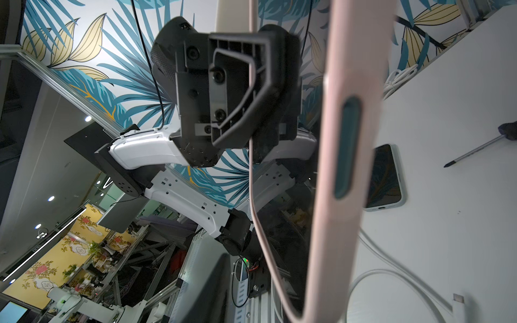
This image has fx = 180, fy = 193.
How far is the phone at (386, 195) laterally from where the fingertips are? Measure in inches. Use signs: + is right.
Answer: 9.7
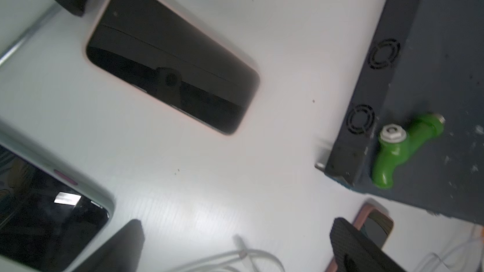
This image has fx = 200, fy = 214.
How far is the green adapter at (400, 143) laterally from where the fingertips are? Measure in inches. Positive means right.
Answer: 6.8
